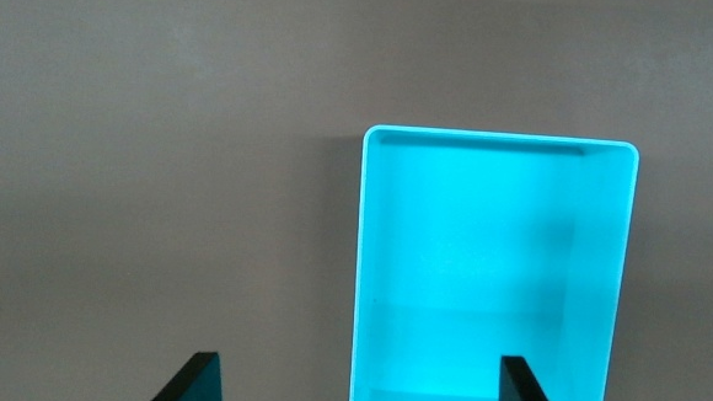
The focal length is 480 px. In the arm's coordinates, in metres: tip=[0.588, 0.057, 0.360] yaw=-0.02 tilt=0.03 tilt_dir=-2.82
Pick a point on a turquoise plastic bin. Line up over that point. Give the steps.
Turquoise plastic bin: at (493, 234)
Where the gripper would land: (391, 206)
Offset right in the picture ~ 0.112 m
Offset up in the picture ~ -0.033 m
Picture right, in the arm's axes = (cos(yaw), sin(yaw)) = (cos(-0.02), sin(-0.02)) = (1.000, -0.020)
Picture up, in the arm's axes = (-sin(yaw), cos(yaw)) = (0.020, 1.000)
Move = offset right * picture right + offset up * picture up = 0.112 * (1.000, -0.020) + (-0.033) * (0.020, 1.000) = (0.111, -0.035) m
Goal = tip + move = (0.588, 0.057) + (0.111, -0.035) = (0.699, 0.022) m
Distance to move = sqrt(0.111**2 + (-0.035)**2) = 0.116 m
Lined up before the move (within 0.02 m)? 0.116 >= 0.02, so no
